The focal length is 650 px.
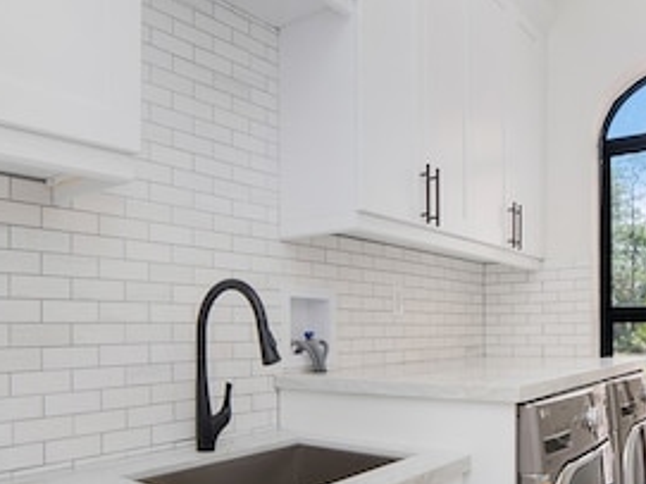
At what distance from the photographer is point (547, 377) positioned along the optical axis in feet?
5.99

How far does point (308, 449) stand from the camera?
5.92ft

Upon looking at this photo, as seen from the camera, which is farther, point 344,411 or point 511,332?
point 511,332

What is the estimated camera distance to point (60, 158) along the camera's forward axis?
111cm

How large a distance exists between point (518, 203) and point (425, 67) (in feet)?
3.32

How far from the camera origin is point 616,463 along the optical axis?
6.91 feet

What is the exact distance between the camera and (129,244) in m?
1.59

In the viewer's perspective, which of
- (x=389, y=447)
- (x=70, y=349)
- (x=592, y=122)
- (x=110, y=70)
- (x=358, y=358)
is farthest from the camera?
(x=592, y=122)

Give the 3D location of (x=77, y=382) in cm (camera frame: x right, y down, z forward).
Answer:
(-56, 32, 143)

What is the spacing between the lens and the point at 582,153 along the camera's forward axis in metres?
3.34

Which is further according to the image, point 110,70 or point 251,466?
point 251,466

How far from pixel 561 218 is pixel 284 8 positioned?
1955 millimetres

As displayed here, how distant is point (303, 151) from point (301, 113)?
0.12 metres

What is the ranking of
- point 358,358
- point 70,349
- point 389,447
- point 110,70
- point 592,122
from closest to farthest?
point 110,70, point 70,349, point 389,447, point 358,358, point 592,122

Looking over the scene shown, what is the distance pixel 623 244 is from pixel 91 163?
2.86 metres

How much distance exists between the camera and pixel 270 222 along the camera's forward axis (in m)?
2.03

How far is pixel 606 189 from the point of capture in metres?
3.39

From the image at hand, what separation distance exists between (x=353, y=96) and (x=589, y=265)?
72.7 inches

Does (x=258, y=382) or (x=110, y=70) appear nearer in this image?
(x=110, y=70)

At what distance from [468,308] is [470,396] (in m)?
1.71

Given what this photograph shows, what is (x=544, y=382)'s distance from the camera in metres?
1.74

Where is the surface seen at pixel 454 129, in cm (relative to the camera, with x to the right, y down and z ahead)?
(46, -39, 245)

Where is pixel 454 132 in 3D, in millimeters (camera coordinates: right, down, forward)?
(461, -382, 2447)
